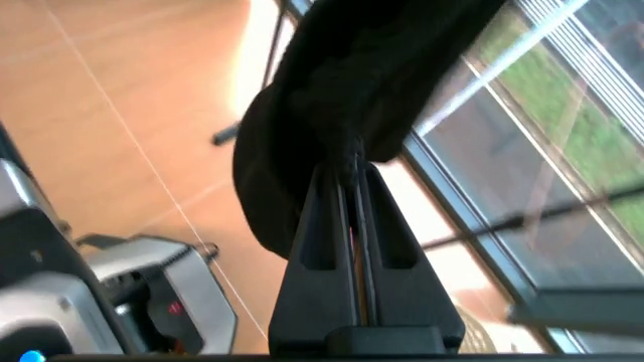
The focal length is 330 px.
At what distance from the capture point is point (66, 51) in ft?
3.997

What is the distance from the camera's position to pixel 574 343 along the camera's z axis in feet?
4.107

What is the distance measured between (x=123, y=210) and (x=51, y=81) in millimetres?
553

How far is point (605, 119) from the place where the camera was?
0.835 metres

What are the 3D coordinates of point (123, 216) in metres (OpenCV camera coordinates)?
(-0.661, 0.122, 1.090)

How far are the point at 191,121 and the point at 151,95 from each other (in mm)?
183

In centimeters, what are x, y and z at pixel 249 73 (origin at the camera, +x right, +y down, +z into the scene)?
(-30.8, -46.2, 141.6)

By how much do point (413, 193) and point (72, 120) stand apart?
4.290 feet

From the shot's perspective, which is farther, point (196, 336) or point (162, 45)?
point (162, 45)

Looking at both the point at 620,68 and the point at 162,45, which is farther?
the point at 162,45

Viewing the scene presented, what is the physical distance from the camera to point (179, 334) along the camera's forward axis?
83.0cm

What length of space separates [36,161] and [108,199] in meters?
0.258

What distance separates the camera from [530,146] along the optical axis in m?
1.028

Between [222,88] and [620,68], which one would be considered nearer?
[620,68]

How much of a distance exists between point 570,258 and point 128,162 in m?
1.610

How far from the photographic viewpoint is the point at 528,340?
4.237ft

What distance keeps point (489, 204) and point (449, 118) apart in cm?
38.6

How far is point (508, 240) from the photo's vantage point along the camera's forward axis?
4.332ft

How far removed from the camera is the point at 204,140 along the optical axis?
50.00 inches

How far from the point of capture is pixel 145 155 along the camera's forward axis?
3.880 feet

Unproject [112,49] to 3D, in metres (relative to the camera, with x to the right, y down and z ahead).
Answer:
(-0.821, -0.516, 1.277)
